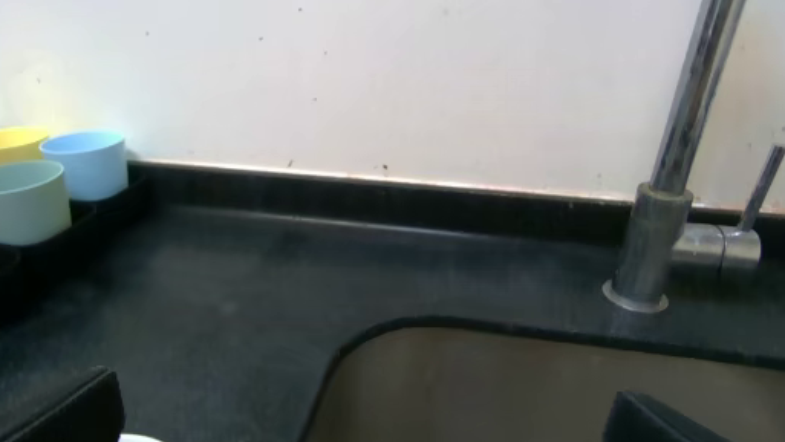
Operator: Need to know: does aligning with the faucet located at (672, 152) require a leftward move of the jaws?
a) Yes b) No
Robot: b
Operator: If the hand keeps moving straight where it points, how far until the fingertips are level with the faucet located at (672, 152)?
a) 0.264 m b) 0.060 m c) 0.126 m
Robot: a
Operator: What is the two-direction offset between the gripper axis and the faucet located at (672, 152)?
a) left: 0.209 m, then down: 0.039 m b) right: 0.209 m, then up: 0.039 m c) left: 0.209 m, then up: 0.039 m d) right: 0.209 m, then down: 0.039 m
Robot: d
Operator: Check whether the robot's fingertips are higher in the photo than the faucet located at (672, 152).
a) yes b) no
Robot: b
